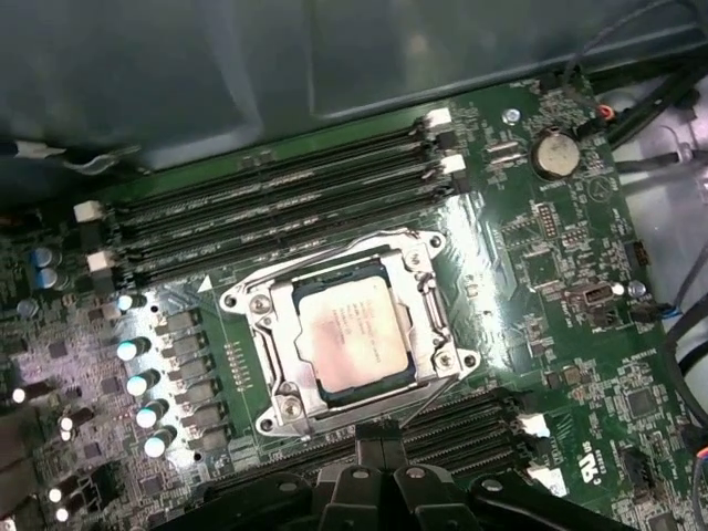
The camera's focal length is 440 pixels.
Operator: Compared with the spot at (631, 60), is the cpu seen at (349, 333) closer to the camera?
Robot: Yes
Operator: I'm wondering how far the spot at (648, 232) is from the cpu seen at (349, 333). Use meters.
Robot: 0.164 m
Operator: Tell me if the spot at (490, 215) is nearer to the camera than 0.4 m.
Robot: Yes
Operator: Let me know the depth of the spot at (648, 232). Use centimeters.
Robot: 22.3 cm
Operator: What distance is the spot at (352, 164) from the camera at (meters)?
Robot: 0.196 m
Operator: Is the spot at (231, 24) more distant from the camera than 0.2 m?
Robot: No
